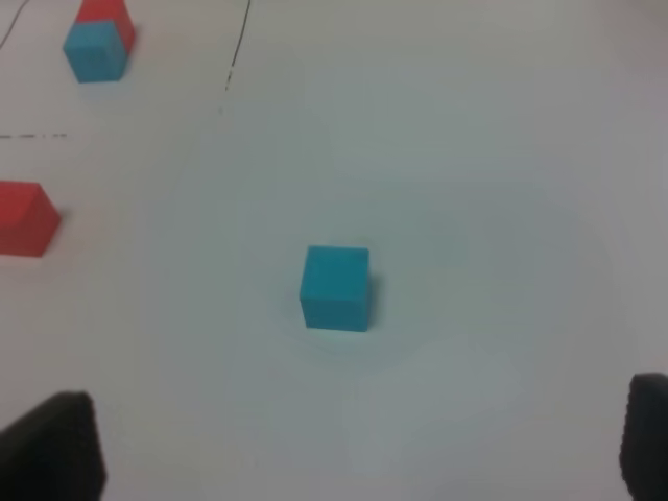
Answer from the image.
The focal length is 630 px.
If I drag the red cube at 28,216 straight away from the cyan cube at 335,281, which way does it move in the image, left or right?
Left

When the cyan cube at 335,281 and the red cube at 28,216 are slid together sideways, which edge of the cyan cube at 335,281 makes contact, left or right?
Left

